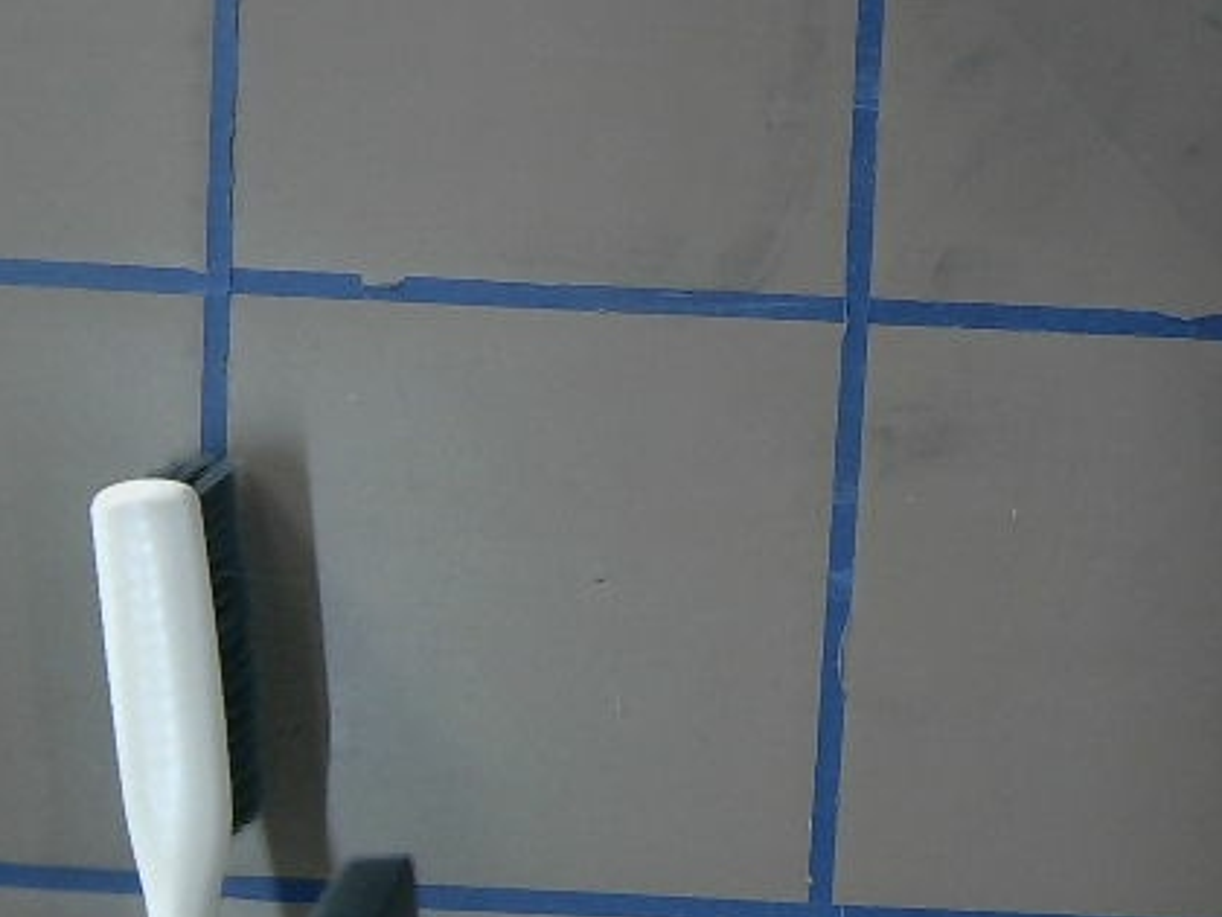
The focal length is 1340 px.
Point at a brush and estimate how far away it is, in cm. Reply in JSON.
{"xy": [181, 682], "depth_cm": 46.9}
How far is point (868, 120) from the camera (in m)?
0.509
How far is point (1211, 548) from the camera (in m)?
0.519
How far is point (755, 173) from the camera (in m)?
0.510
